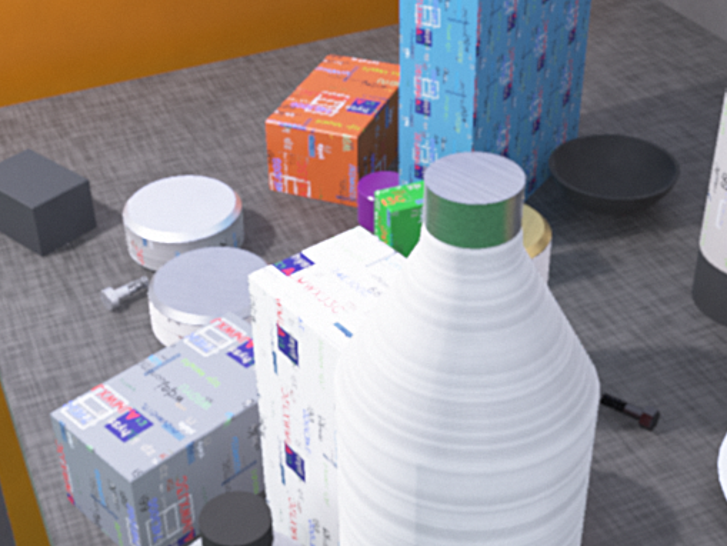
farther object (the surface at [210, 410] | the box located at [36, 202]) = The box located at [36, 202]
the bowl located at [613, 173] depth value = 0.963 metres
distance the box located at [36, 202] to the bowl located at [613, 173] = 0.434 metres
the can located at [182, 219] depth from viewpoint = 0.866 metres
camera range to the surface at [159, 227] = 0.858 metres
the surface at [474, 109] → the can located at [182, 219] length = 0.218 metres
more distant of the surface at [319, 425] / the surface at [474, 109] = The surface at [474, 109]
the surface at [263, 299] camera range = 0.532 metres
